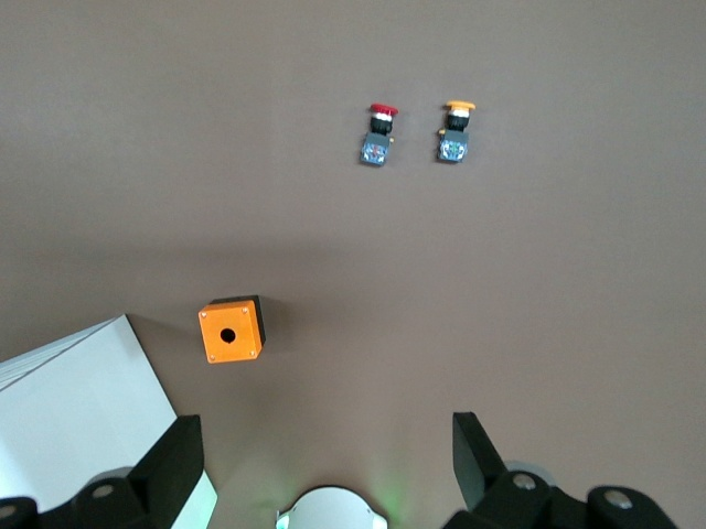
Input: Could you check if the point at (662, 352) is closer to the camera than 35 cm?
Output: no
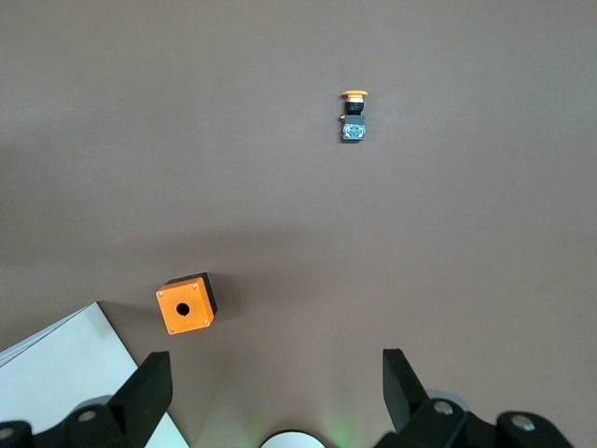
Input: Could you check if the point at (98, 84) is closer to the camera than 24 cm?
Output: no
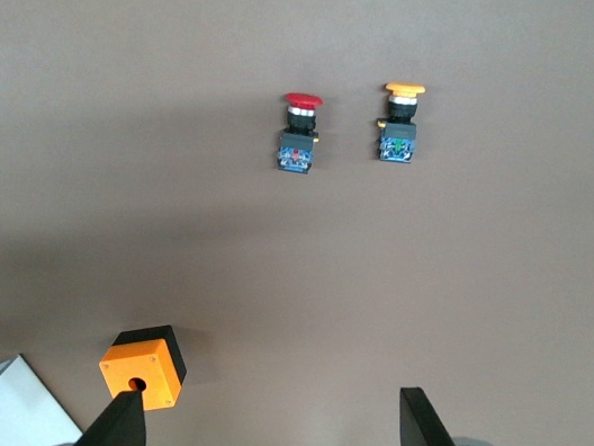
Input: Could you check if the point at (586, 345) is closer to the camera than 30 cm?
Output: no
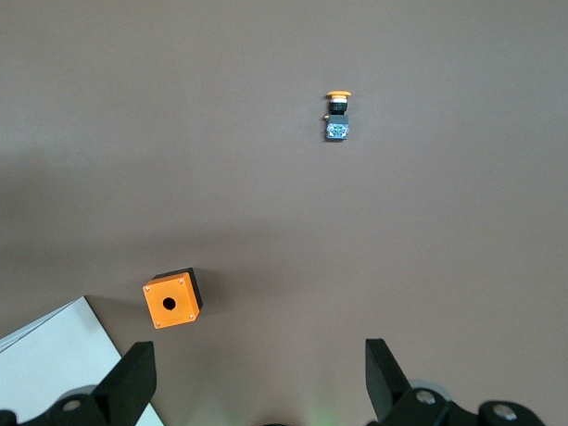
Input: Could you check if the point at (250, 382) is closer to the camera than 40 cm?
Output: no
